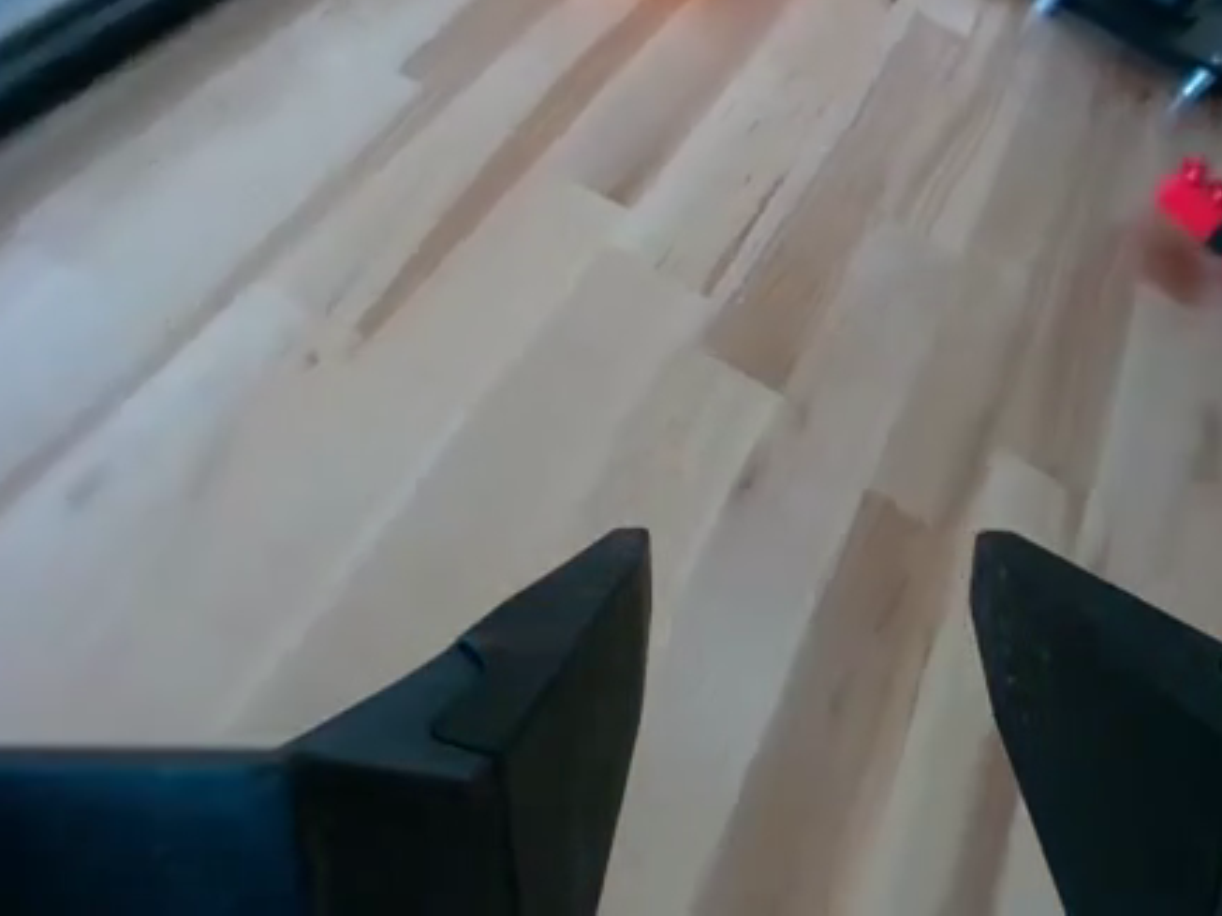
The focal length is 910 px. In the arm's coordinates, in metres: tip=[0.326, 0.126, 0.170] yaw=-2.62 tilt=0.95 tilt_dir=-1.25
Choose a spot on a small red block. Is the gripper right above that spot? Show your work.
Small red block: at (1200, 203)
Where the gripper would land: (608, 827)
Gap right in the image: about 0.269 m
Gap up in the image: about 0.295 m
Image right, in the arm's axes = (cos(yaw), sin(yaw)) = (cos(-2.62), sin(-2.62)) = (-0.867, -0.498)
Image up, in the arm's axes = (-sin(yaw), cos(yaw)) = (0.498, -0.867)
Move = gap right * image right + gap up * image up = 0.269 * (-0.867, -0.498) + 0.295 * (0.498, -0.867) = (-0.086, -0.390) m
Goal = tip + move = (0.326, 0.126) + (-0.086, -0.390) = (0.240, -0.264) m
Distance to move = sqrt((-0.086)^2 + (-0.390)^2) = 0.399 m
Lined up (within 0.02 m)? 0.399 >= 0.02, so no
